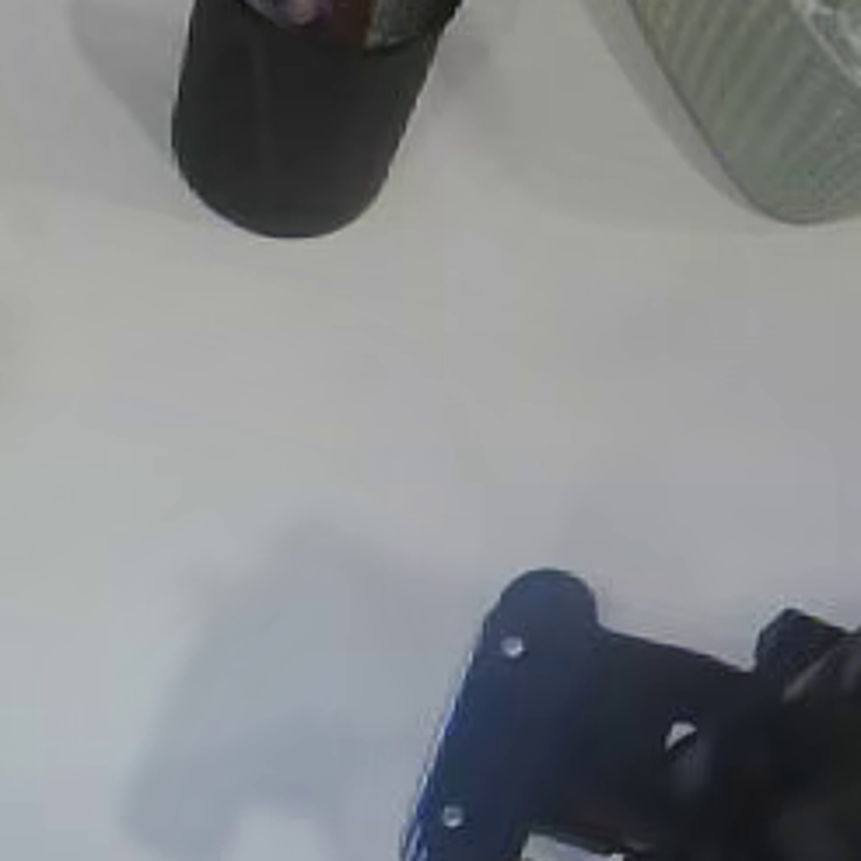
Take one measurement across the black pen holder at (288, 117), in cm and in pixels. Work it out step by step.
True size ≈ 7.6 cm
Edge pixels: (190, 33), (424, 71)
Apparent size = √((424 - 190)² + (71 - 33)²) = 237 px
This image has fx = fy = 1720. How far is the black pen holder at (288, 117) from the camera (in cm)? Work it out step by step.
Distance = focal length · true size / apparent size = 1720 · 7.6 / 237 = 55.2 cm
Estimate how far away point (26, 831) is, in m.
0.518
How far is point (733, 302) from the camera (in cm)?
63.8
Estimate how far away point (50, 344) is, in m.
0.578
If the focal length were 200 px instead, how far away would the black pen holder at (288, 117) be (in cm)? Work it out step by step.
Distance = focal length · true size / apparent size = 200 · 7.6 / 237 = 6.4 cm
